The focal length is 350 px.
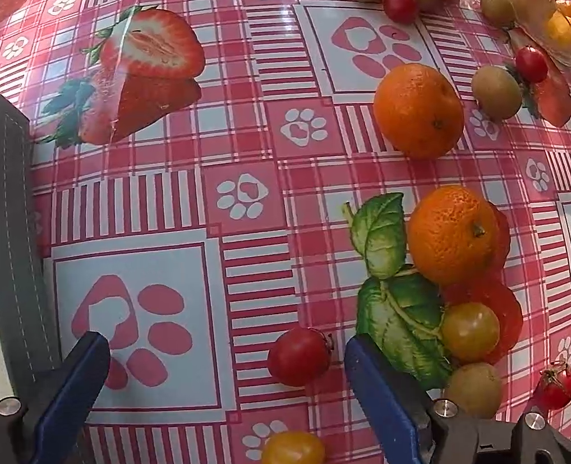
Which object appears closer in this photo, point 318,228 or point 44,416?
point 44,416

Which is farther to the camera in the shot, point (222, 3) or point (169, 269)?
point (222, 3)

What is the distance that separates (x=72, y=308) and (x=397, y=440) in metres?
0.122

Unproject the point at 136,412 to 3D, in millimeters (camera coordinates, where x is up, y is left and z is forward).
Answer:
(-69, 54, 109)

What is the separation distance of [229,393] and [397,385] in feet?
0.200

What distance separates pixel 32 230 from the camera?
112mm

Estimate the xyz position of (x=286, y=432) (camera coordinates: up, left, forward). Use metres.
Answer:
(-0.069, -0.003, 0.107)

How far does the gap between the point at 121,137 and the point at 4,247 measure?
0.068 meters

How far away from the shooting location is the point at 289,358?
0.106 metres

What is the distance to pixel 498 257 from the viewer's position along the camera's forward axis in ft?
0.448

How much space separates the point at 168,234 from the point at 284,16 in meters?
0.126

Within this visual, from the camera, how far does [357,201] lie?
0.135 metres

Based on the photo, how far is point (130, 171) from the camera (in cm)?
12.8

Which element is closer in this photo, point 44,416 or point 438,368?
point 44,416

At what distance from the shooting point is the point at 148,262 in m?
0.122

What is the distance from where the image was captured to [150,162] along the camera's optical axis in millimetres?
130

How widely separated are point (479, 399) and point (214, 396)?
9.9 cm

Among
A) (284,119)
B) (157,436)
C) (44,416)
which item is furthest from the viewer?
(284,119)

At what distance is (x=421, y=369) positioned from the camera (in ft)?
0.403

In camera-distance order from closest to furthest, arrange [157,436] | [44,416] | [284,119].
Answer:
1. [44,416]
2. [157,436]
3. [284,119]

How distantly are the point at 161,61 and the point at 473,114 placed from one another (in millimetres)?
157

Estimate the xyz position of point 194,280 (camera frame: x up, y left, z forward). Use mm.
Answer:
(-18, 33, 123)

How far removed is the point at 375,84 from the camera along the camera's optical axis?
0.150m
